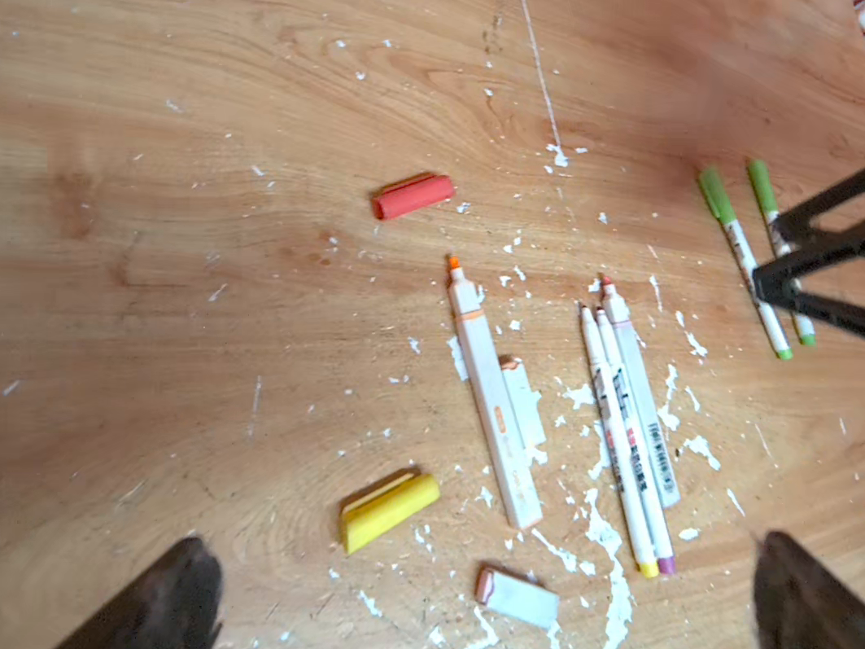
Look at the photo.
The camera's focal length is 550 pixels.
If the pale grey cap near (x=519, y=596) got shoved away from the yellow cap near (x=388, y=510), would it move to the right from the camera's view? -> yes
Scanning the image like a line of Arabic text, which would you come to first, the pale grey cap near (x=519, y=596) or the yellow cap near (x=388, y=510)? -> the pale grey cap
